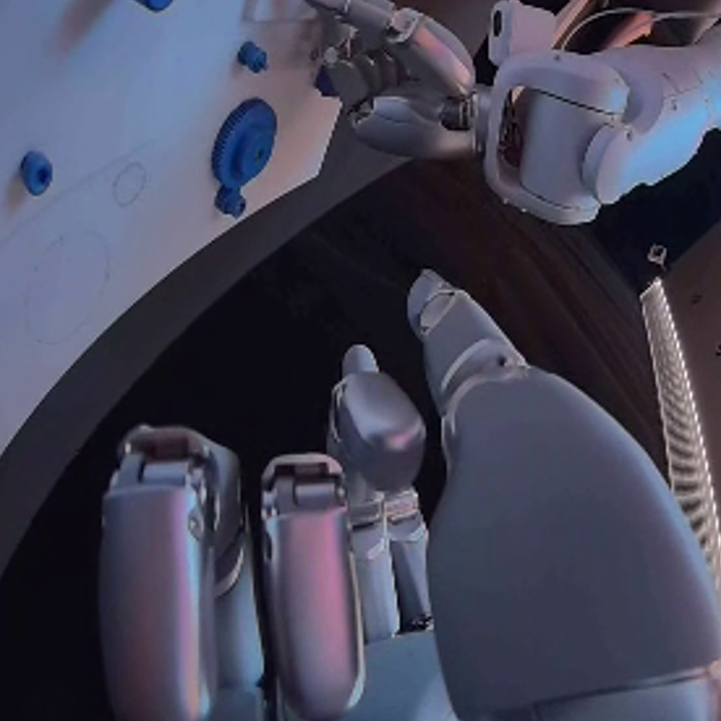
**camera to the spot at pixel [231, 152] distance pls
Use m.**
approximately 0.250 m

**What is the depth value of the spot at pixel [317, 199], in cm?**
approximately 48.7 cm

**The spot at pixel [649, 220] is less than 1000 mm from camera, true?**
no

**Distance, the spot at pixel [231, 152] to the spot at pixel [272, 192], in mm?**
approximately 111 mm

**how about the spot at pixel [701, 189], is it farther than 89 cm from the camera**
yes

